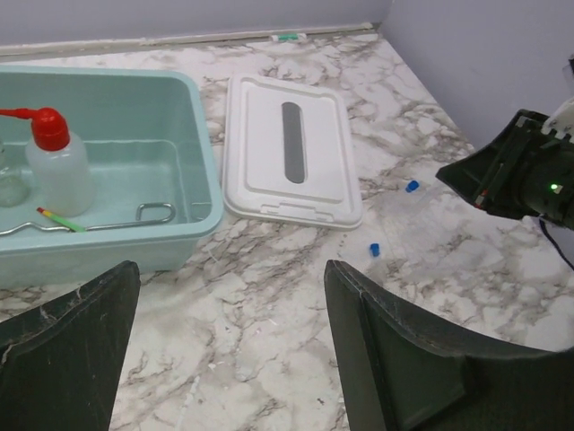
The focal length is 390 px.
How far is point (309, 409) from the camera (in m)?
0.44
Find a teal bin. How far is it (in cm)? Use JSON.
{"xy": [131, 109], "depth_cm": 47.0}
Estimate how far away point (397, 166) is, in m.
0.67
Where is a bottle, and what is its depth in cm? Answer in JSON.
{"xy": [55, 150], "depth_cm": 39.3}
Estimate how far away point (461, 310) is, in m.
0.55
